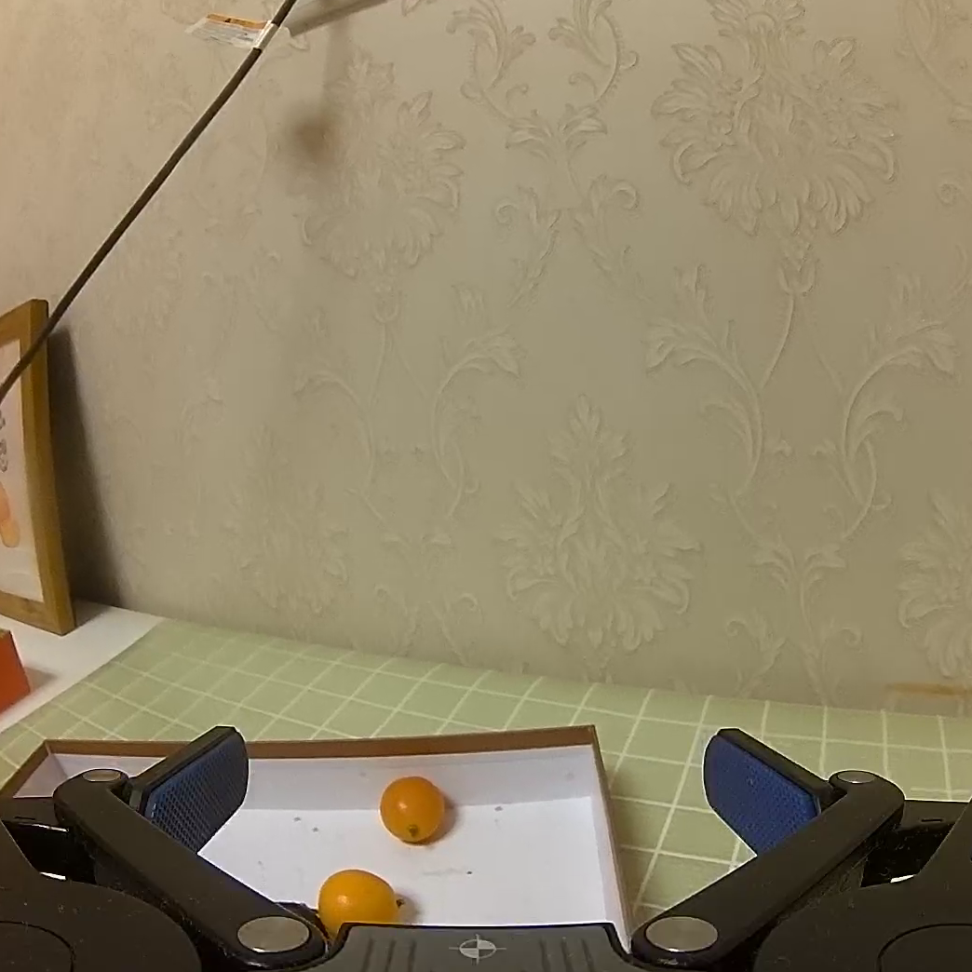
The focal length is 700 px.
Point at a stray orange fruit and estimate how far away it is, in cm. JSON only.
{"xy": [413, 807], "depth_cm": 32.2}
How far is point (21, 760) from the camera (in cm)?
41.6
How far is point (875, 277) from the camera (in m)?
0.310
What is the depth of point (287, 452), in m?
0.528
